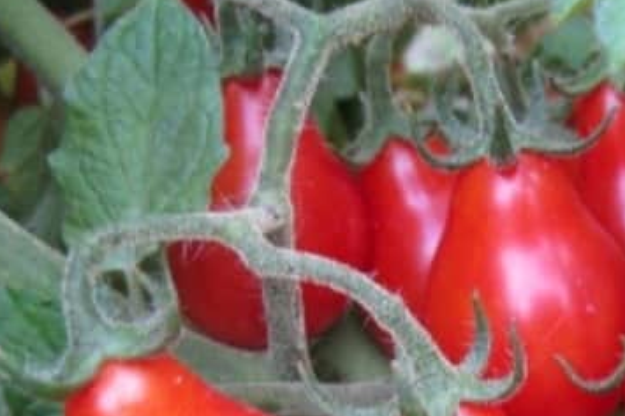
Operator: Where along the depth axis is the serrated tomato leaf at 141,122, counting from the camera (mm)? No need to be exact. Answer in a sentence.
Robot: I'd say 409 millimeters.
Operator: what depth is pixel 194,291 at
Use mm. No need to be exact. Answer in a sentence.
Robot: That's 418 millimeters.
Operator: In this image, is pixel 129,353 over 500 millimeters away from the camera?
Robot: no
Operator: distance from camera to pixel 117,344 (mm)? No need to be exact. Tell me briefly.
Robot: Close to 366 millimeters.
Operator: Work out how far pixel 419,207 is from the camera's viewpoint. Use mm. No need to be exact. Tell me briefly.
Robot: Approximately 421 millimeters.
